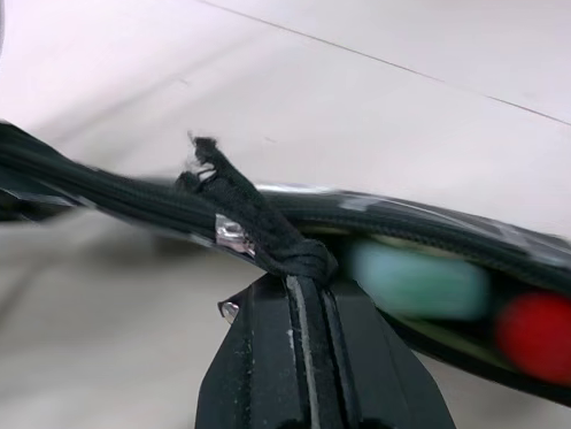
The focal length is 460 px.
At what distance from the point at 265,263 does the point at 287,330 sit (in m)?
0.02

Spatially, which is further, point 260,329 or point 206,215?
point 206,215

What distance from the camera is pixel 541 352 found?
97 millimetres

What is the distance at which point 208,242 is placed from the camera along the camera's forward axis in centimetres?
9.9

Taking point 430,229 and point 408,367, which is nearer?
point 408,367

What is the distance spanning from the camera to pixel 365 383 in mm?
61

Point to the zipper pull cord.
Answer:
(251, 221)

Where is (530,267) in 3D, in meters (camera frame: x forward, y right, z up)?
(0.093, 0.049, -0.011)

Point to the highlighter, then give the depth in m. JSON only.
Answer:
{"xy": [417, 280], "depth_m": 0.102}

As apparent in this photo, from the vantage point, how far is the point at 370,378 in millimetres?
62

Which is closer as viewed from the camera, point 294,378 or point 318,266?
point 294,378

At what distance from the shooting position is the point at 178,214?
0.326 feet

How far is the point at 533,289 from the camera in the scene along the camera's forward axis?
0.10m

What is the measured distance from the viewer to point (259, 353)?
0.07 metres

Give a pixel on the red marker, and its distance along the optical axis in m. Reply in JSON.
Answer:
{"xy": [548, 332], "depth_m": 0.096}

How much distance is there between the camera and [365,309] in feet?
0.24

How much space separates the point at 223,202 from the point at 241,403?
4.6 centimetres

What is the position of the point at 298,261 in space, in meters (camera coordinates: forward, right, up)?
(0.083, 0.002, -0.009)

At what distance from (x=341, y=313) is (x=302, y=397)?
17mm
